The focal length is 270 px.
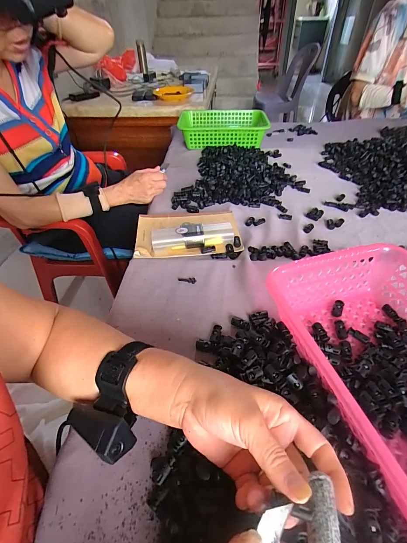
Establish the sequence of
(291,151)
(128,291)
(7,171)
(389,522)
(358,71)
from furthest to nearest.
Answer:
(358,71) → (291,151) → (7,171) → (128,291) → (389,522)

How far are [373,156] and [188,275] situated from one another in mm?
678

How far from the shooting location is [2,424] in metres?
0.19

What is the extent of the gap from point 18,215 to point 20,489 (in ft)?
1.80

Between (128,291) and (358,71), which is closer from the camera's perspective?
(128,291)

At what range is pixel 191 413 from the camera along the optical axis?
0.23 meters

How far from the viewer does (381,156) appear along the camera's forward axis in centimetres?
76.1

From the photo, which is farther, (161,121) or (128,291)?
(161,121)

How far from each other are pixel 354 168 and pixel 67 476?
35.67 inches

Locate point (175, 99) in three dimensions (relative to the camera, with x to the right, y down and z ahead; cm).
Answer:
(-15.4, -94.9, 152.0)

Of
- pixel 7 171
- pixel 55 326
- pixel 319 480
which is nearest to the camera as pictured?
pixel 319 480

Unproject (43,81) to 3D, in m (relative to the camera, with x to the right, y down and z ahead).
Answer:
(-0.385, -0.456, 0.661)

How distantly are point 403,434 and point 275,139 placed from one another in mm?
954

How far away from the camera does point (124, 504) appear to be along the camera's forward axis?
0.815 ft

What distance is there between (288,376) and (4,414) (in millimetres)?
263

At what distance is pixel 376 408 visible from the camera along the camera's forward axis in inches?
11.38

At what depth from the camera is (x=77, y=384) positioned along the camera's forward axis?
279 millimetres

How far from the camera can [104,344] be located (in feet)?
0.95

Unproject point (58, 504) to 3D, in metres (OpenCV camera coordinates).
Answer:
(-0.132, 0.212, 0.250)

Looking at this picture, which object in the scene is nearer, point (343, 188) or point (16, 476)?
point (16, 476)

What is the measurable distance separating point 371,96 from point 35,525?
1380 millimetres

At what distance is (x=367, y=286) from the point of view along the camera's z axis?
42.4 cm

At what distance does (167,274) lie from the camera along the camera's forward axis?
467 mm
